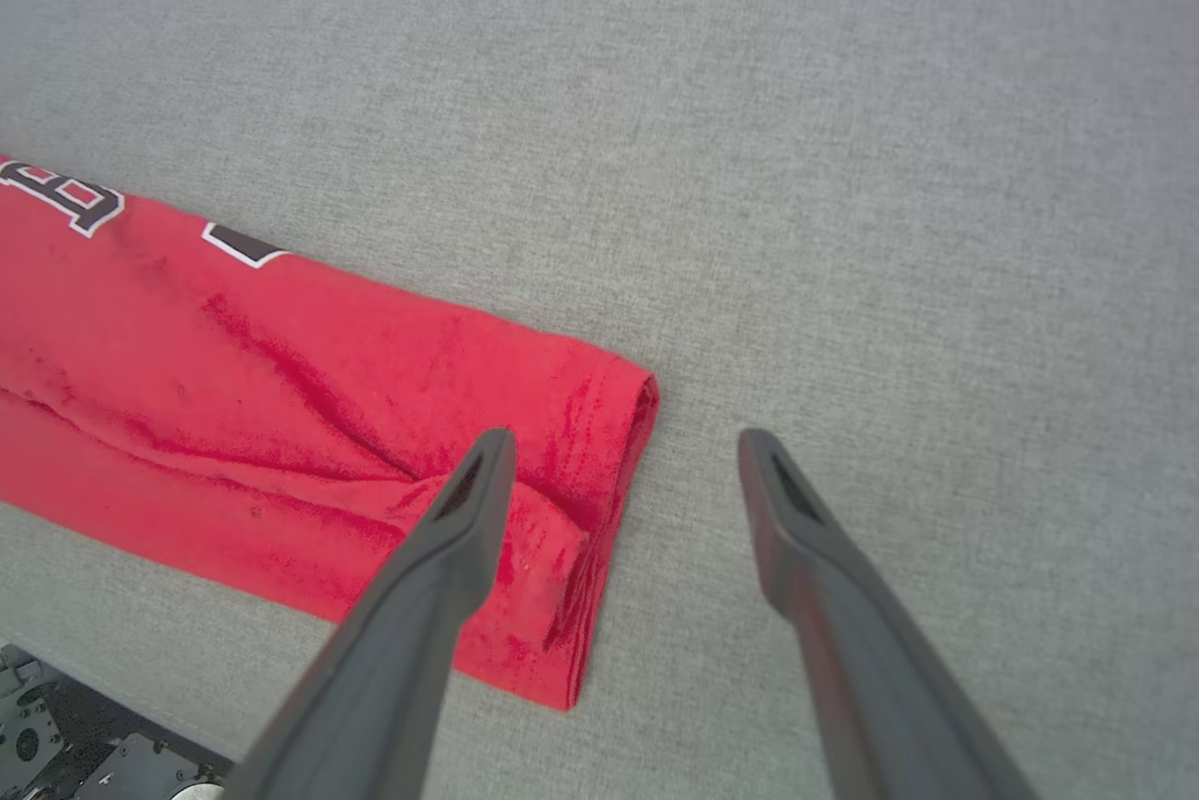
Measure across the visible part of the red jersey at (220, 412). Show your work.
Physical size ≈ 12.4 cm
Endpoints: (165, 564), (280, 250)
Size in the image = √((280 − 165)² + (564 − 250)²) = 334 px
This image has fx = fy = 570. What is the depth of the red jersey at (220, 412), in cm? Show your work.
Depth = focal length × physical size / size in the image = 570 × 12.4 / 334 = 21.2 cm
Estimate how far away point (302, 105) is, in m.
0.233
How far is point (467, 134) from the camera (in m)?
0.215
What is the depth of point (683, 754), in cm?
17.0
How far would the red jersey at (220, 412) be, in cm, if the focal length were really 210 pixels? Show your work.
Depth = focal length × physical size / size in the image = 210 × 12.4 / 334 = 7.8 cm
